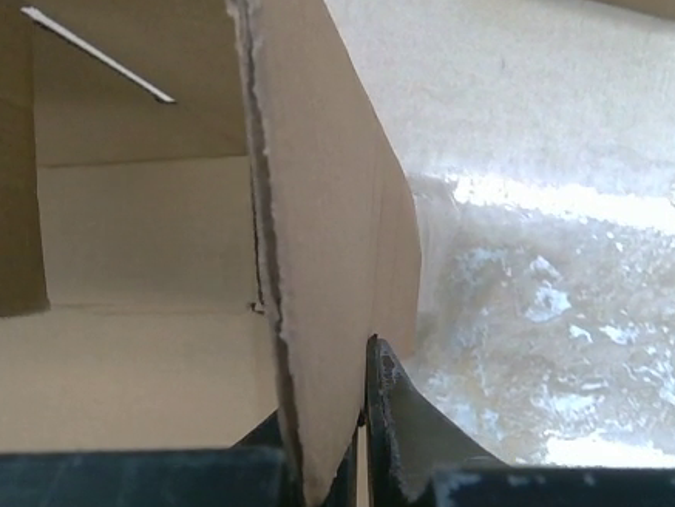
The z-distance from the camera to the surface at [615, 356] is 8.6 in.
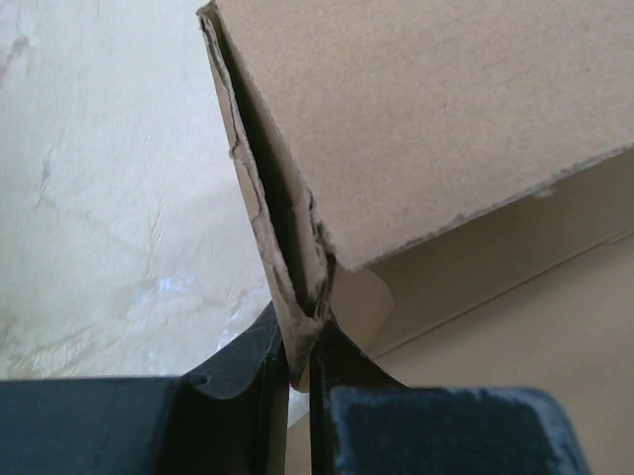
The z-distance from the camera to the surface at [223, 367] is 3.2 in.
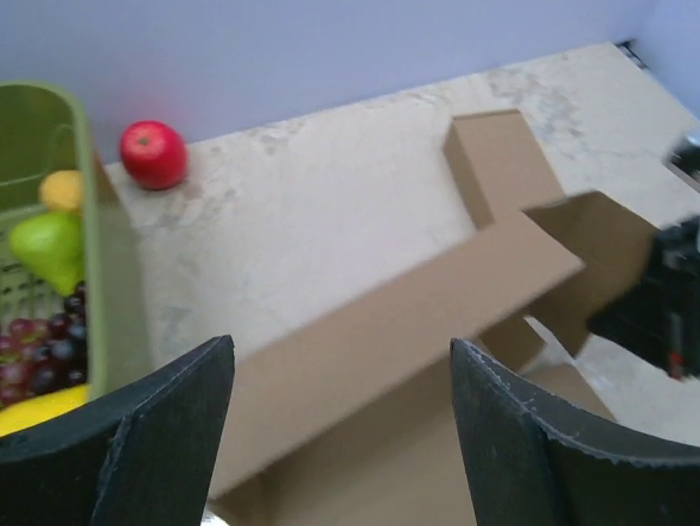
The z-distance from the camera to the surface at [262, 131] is 25.0 in.
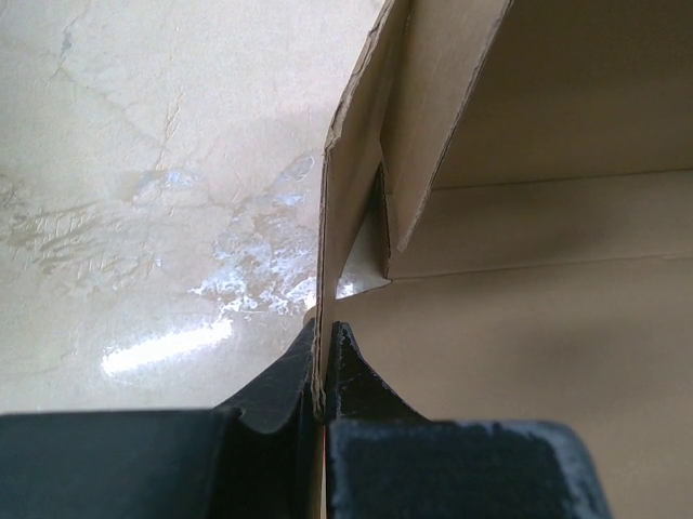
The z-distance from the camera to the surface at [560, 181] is 10.8 in.
